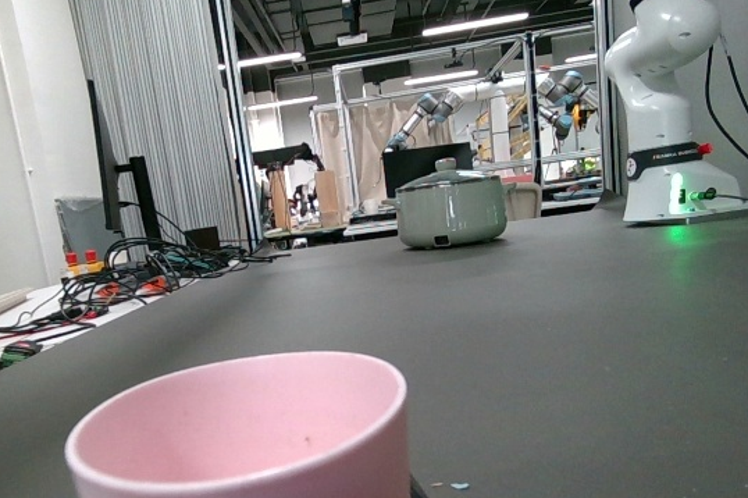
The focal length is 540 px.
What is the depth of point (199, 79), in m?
2.91
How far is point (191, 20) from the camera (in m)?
2.86
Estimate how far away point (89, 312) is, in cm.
96.5
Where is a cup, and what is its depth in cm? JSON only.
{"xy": [244, 490], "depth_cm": 8.8}
